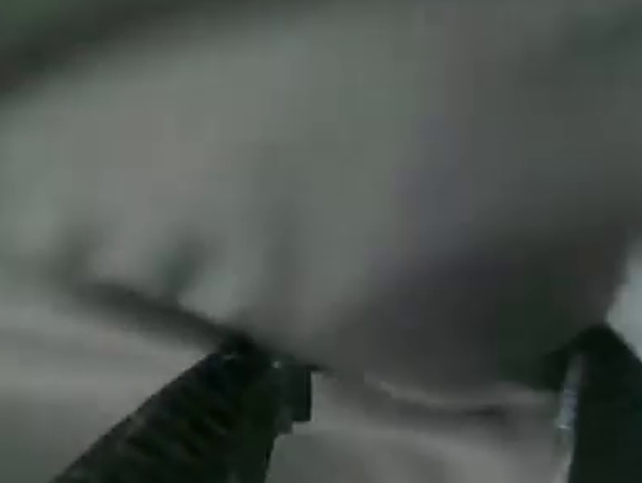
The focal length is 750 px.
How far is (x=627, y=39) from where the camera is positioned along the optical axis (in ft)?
0.274

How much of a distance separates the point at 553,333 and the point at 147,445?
63 mm

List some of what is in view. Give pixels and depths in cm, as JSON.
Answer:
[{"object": "olive shirt", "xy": [333, 99], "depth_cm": 9.7}]

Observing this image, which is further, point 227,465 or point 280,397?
point 280,397

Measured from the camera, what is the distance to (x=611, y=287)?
4.32 inches

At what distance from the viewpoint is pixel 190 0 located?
0.091 m

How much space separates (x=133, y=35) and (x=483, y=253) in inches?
2.21

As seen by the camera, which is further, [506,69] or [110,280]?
[110,280]

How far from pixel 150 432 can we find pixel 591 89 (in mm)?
72

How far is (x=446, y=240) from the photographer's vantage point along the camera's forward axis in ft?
0.357

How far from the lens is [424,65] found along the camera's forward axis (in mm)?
91

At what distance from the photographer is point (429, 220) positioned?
0.351ft

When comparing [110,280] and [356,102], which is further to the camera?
[110,280]

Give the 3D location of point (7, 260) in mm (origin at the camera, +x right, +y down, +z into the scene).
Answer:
(-51, 3, 126)

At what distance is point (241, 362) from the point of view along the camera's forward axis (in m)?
0.123

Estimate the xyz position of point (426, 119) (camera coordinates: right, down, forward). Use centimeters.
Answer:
(1.4, -1.6, 9.6)

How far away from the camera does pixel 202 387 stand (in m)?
0.114
